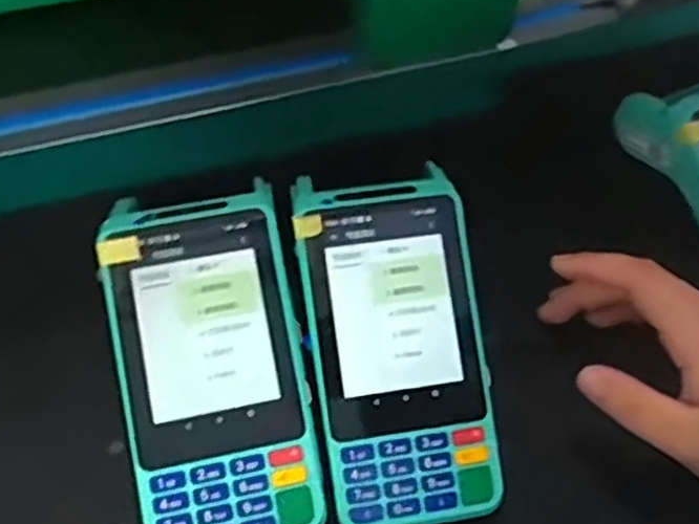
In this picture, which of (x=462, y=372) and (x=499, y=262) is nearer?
(x=462, y=372)

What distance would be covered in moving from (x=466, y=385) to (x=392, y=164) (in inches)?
5.09

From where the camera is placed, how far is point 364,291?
13.00 inches

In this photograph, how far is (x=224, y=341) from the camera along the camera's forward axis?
32.3 centimetres

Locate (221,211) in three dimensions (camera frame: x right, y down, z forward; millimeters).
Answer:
(-56, -22, 334)

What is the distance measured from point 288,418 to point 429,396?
61 millimetres

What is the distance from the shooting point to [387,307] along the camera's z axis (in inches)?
12.97

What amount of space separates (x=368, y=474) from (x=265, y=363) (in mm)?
65

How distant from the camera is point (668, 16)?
0.471 m

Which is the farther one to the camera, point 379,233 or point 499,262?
point 499,262

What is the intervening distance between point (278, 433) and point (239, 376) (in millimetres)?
29

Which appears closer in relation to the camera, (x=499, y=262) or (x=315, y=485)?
(x=315, y=485)

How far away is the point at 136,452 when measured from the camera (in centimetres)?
31.2

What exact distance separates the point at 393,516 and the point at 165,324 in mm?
126

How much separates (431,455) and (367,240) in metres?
0.098

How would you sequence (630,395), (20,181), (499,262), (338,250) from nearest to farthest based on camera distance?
1. (630,395)
2. (338,250)
3. (499,262)
4. (20,181)

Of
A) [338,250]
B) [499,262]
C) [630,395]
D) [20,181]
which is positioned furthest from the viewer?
[20,181]

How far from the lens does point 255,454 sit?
0.312m

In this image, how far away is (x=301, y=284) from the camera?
0.330 m

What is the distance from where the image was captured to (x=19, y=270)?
1.279ft

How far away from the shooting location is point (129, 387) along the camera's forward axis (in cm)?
31.9

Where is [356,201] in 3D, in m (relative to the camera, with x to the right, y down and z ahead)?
(0.003, -0.027, 0.339)

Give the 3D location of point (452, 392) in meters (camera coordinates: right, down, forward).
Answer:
(0.045, 0.057, 0.322)
